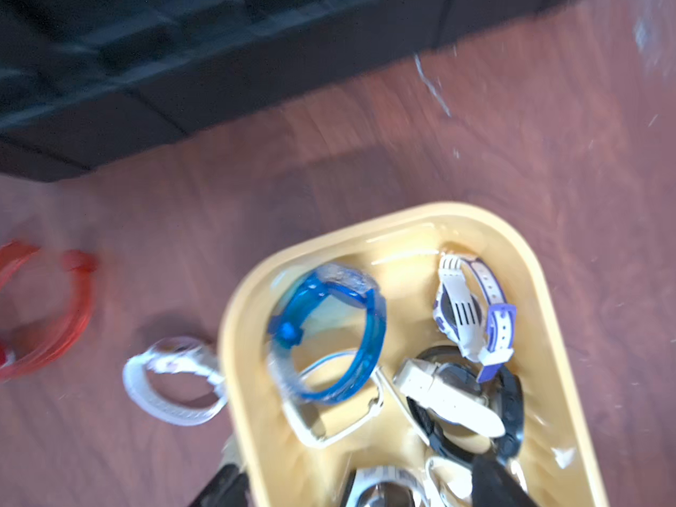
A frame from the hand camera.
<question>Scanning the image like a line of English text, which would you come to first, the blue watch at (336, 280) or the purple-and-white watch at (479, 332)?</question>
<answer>the blue watch</answer>
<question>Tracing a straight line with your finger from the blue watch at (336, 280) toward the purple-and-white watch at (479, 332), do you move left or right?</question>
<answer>right</answer>
